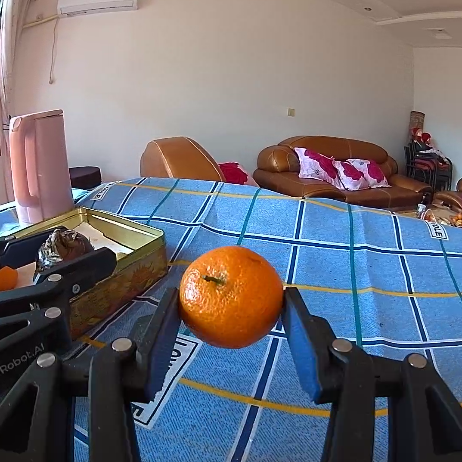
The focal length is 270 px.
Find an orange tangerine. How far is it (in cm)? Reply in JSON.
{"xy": [232, 297], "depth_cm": 9.9}
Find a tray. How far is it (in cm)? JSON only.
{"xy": [123, 224], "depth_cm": 35.0}
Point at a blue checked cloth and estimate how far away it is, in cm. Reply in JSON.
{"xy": [377, 274], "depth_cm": 29.1}
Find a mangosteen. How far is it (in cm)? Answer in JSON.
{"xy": [65, 250], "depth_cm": 13.1}
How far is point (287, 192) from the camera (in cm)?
220.0
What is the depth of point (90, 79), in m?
1.94
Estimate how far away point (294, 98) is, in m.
2.67
